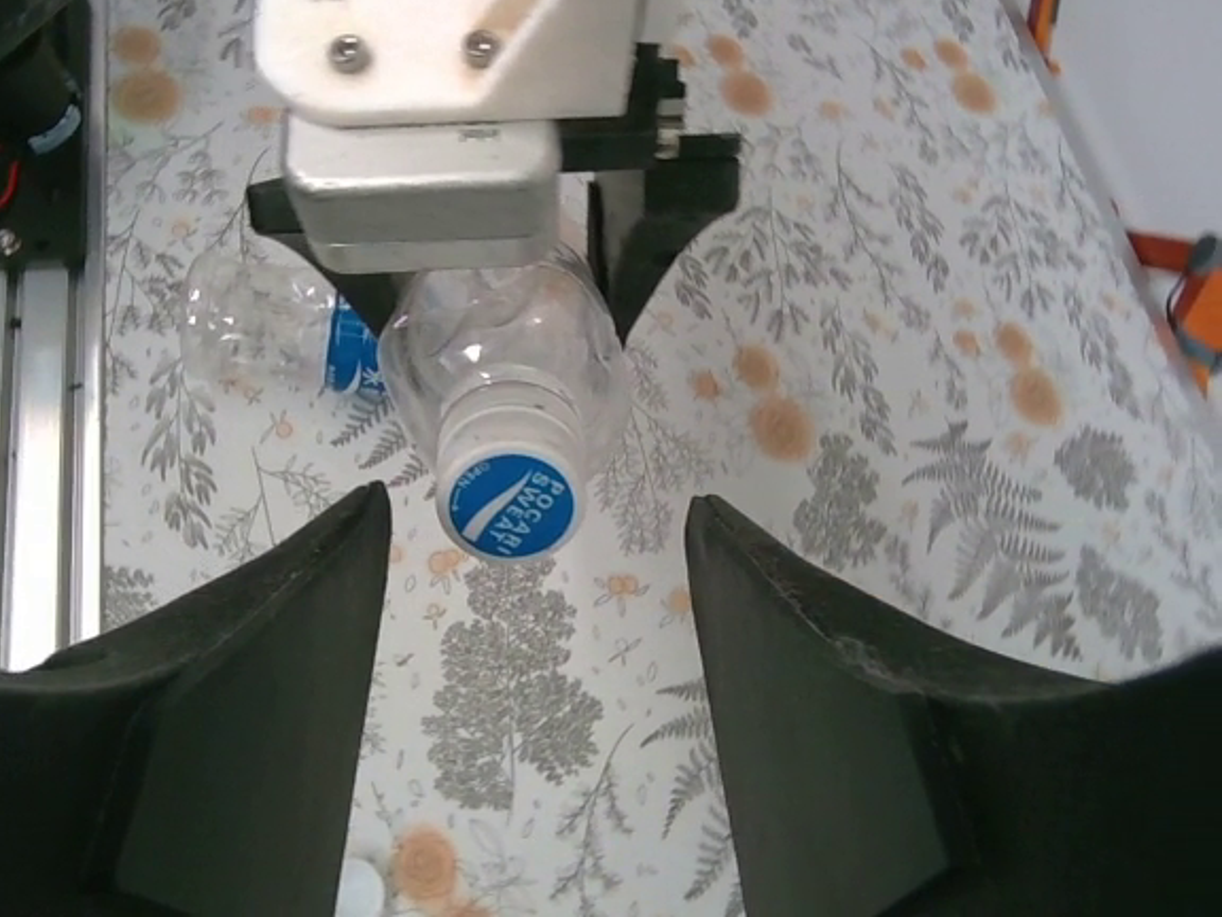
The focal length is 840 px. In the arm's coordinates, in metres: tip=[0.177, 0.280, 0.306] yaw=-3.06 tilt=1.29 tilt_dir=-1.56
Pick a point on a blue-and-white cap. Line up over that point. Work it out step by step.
Blue-and-white cap: pixel (508, 502)
Where the gripper would land: (520, 534)
Error right in the picture ~ -0.004 m
Error up in the picture ~ 0.005 m
Picture right, in the arm's axes = (cos(yaw), sin(yaw)) = (cos(-3.06), sin(-3.06)) = (-0.997, -0.082)
Picture up, in the arm's axes = (-sin(yaw), cos(yaw)) = (0.082, -0.997)
Move = error right * picture right + error up * picture up = -0.004 * (-0.997, -0.082) + 0.005 * (0.082, -0.997) = (0.004, -0.005) m
Goal = tip + move = (0.177, 0.280) + (0.004, -0.005) = (0.181, 0.275) m
Length of the move = sqrt(0.004**2 + (-0.005)**2) = 0.006 m
Already lined up (within 0.02 m)? 0.006 < 0.02, so yes
